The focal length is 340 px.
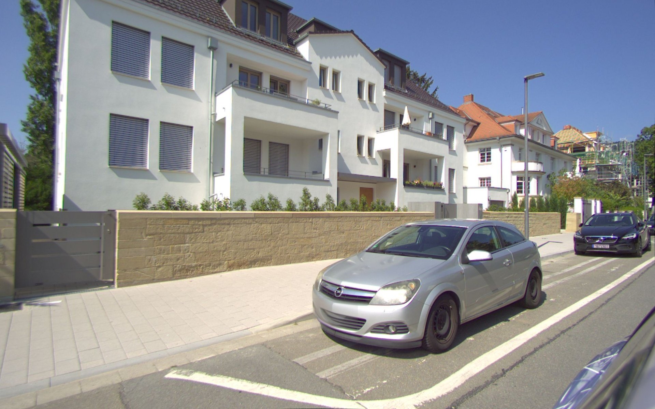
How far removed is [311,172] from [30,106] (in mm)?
30998

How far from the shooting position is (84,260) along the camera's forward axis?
5812 mm

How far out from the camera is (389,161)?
20784mm

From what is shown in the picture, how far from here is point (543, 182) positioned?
33.8 metres

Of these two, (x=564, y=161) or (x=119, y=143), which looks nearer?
(x=119, y=143)

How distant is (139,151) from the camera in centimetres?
1161

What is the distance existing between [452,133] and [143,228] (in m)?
22.8

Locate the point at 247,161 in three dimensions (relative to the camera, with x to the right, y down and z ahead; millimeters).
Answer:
(-3280, -1644, 14742)

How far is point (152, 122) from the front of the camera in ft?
38.7

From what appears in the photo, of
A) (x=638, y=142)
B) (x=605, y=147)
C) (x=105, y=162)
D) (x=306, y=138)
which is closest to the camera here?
(x=105, y=162)

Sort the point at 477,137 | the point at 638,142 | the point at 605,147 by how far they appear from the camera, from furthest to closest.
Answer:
the point at 638,142, the point at 605,147, the point at 477,137

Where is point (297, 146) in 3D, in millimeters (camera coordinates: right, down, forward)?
(-1217, -2498, 16297)

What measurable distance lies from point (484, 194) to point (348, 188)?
12839 mm

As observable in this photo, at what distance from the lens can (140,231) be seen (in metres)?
6.20

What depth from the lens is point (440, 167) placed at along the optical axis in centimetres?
2106

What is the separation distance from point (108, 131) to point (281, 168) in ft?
23.1

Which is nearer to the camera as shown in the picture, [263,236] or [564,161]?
[263,236]

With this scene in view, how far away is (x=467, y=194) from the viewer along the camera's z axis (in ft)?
85.2

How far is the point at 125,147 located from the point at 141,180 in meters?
1.16

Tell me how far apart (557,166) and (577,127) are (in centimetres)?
2084

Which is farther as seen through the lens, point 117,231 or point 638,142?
point 638,142

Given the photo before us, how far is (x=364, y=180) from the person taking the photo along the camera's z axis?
60.3 feet

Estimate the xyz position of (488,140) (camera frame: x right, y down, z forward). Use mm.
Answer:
(16799, -5850, 34427)
